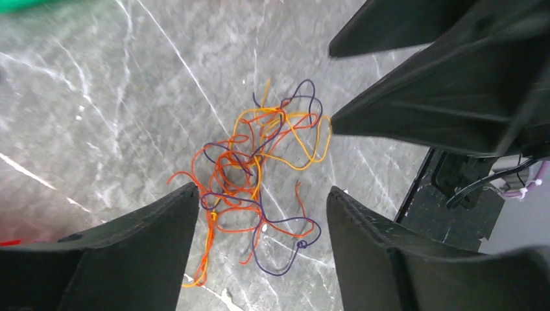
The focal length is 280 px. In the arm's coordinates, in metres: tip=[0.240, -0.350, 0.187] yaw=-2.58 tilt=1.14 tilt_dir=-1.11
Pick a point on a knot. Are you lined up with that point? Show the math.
Knot: pixel (302, 244)
Where the gripper would land if lowered straight down: (235, 208)
Error right in the picture: about 0.078 m
Error up in the picture: about -0.039 m
Picture right, in the arm's axes = (cos(yaw), sin(yaw)) = (cos(-2.58), sin(-2.58)) = (-0.846, -0.533)
Picture up, in the arm's axes = (-sin(yaw), cos(yaw)) = (0.533, -0.846)
Move = error right * picture right + error up * picture up = 0.078 * (-0.846, -0.533) + (-0.039) * (0.533, -0.846) = (-0.087, -0.009) m
New position = tip + move = (0.240, -0.350) + (-0.087, -0.009) = (0.153, -0.359) m
Distance to move = sqrt((-0.087)^2 + (-0.009)^2) = 0.087 m
Lined up (within 0.02 m)? 0.087 >= 0.02, so no
